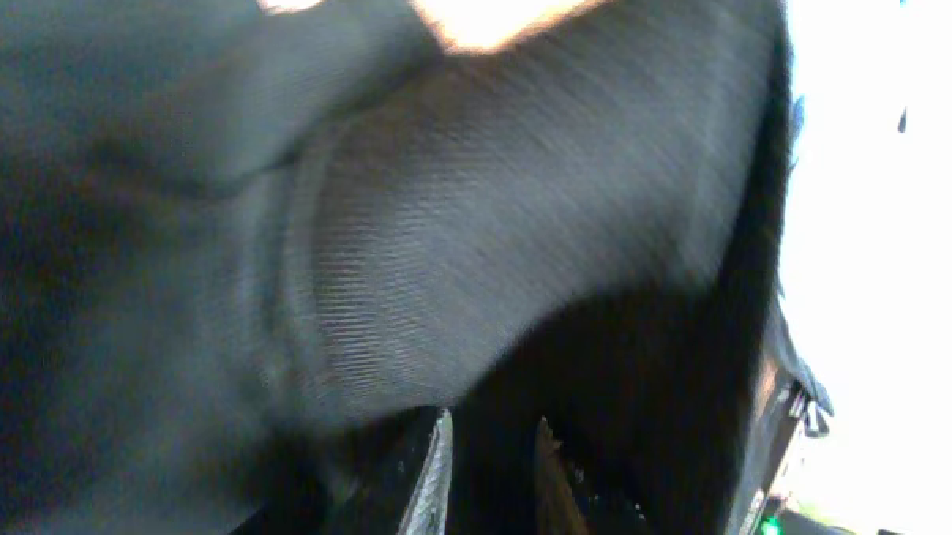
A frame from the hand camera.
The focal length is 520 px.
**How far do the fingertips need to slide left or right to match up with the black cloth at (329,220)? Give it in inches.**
1.5 inches to the left

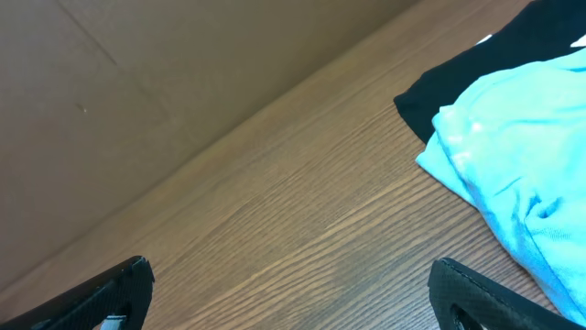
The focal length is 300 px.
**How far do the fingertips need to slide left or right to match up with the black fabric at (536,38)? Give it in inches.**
11.1 inches to the right

